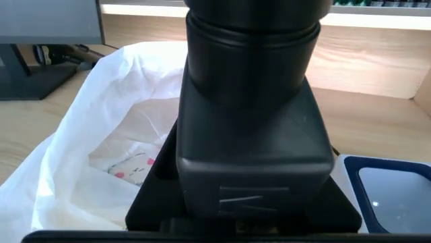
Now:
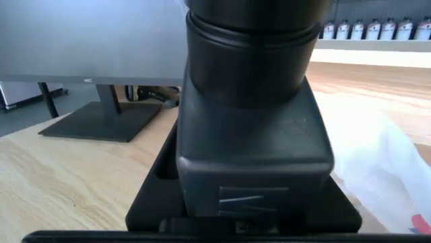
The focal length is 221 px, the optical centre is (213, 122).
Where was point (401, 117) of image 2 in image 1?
hidden
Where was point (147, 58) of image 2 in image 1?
[48, 16]
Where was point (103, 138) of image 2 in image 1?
[13, 98]
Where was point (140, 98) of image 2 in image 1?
[53, 62]
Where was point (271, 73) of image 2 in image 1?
on the gripper
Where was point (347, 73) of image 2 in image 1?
hidden
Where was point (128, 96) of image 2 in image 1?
[39, 61]
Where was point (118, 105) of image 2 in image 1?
[27, 69]
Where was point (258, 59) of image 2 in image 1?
on the gripper
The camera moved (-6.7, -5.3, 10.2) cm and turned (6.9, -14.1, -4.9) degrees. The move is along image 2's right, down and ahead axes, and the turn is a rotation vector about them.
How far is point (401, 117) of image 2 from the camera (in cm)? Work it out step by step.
In image 1: hidden, so can't triangulate
Depth by eye ≈ 38.1 cm
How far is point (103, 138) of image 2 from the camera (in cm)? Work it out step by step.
In image 1: (13, 98)
Lens distortion: small
With the camera's turn undone = (13, 98) rotated by (-6.9, 14.1, 4.9) degrees = (98, 114)
Disparity in y = 114 - 138 = -24 px
Pixels from centre = 114 - 122 = -8 px
Depth = (focal length · move down - pixels from centre · move ahead) / disparity = (221 · (-5.3) - (-8) · 10.2) / (-24) = (-1171.3 - (-81.6)) / (-24) = -1089.7 / (-24) = 45.4 cm
